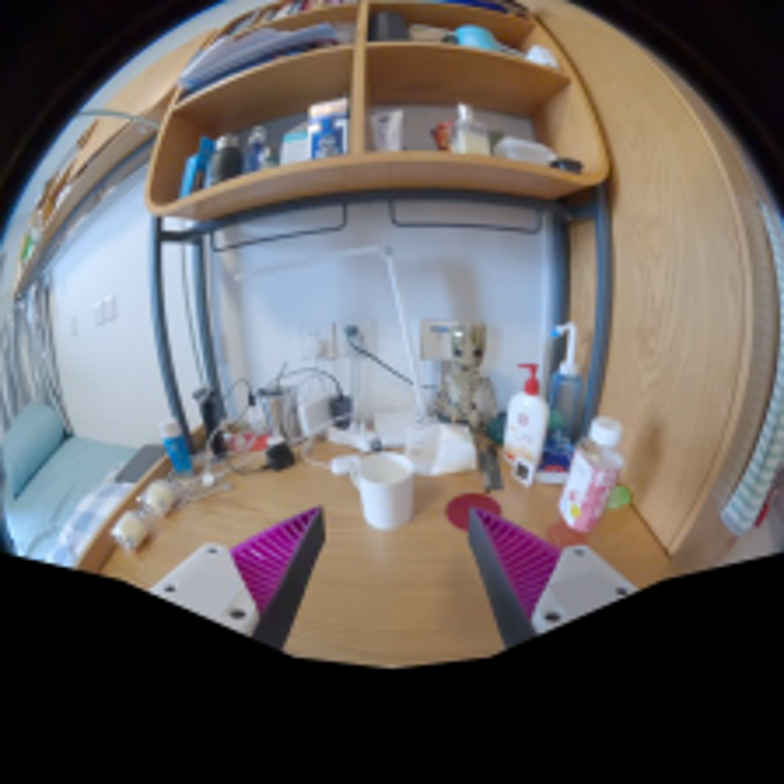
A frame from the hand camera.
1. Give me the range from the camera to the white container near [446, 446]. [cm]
52.3 cm
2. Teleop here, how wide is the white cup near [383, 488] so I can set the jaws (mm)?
64 mm
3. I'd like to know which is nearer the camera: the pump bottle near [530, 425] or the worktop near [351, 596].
The worktop
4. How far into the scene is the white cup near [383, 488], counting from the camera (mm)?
375 mm
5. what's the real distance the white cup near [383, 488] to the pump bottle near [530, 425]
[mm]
274 mm
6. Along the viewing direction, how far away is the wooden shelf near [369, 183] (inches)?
16.7 in
